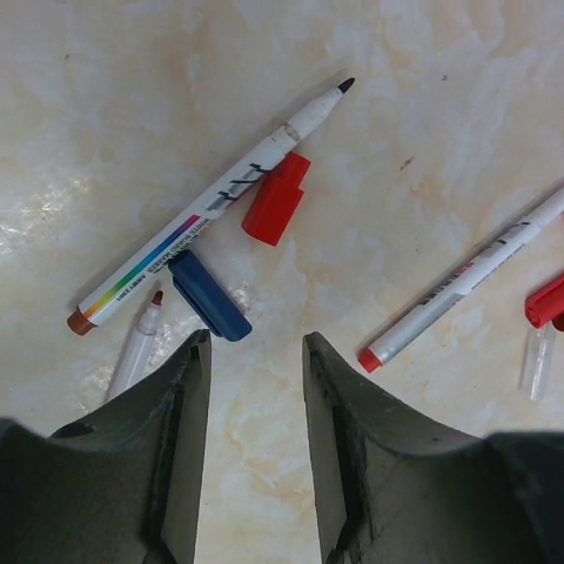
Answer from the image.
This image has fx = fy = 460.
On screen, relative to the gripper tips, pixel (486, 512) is lower.
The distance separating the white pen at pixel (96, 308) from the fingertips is 0.060 m.
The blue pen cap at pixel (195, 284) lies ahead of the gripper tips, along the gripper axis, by 0.028 m.
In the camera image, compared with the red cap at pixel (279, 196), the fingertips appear lower.
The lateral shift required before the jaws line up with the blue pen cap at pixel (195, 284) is 0.023 m to the left.
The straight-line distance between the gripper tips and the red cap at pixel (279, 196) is 0.053 m.
